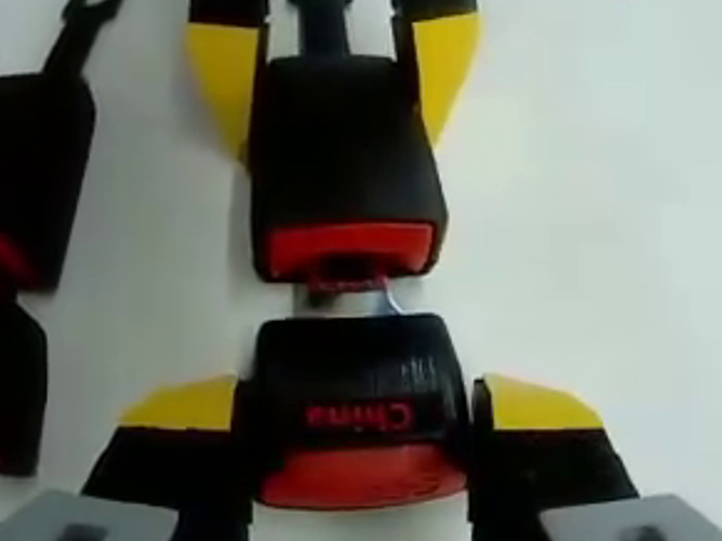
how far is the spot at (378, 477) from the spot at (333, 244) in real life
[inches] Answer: About 2.3 in.
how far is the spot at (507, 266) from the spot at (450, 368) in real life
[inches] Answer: About 2.1 in.
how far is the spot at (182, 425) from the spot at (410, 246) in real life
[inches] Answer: About 2.9 in.
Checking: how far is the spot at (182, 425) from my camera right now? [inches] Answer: Approximately 3.6 in.
